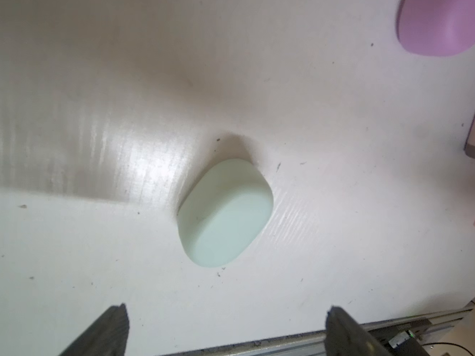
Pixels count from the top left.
In this image, is the mint-green case at pixel column 226, row 213 narrower than 0.1 meters?
Answer:
yes
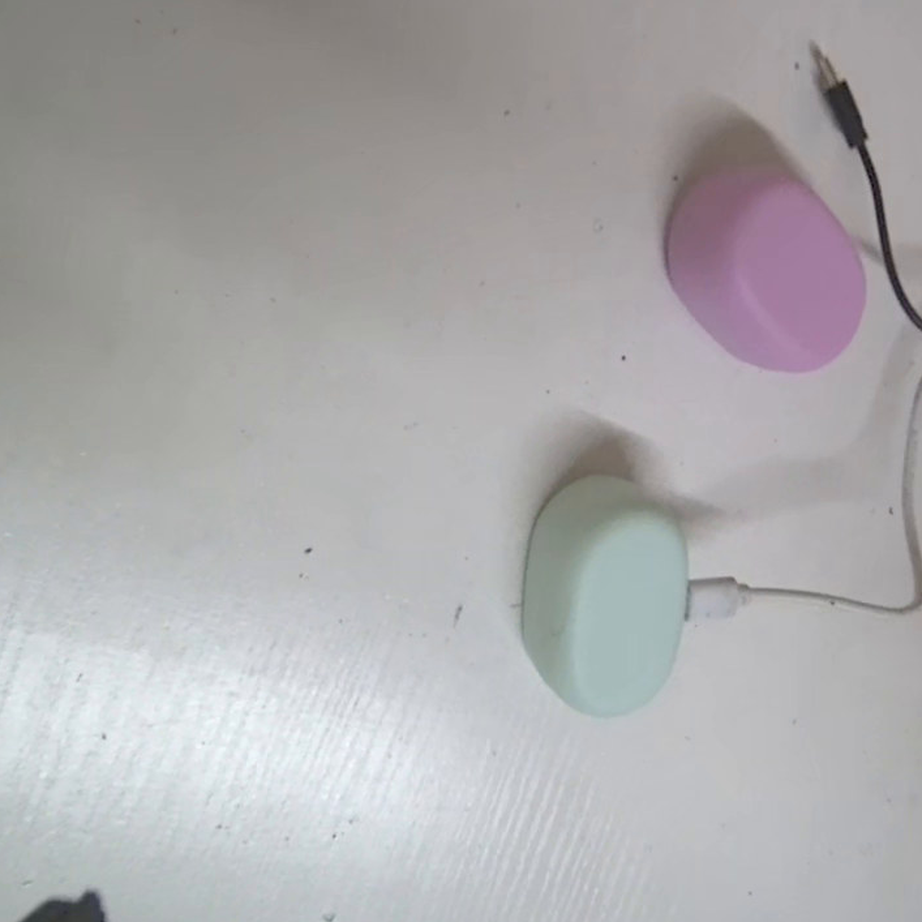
In this image, is the mint case at pixel column 601, row 594 narrower than 0.02 meters?
Answer:
no
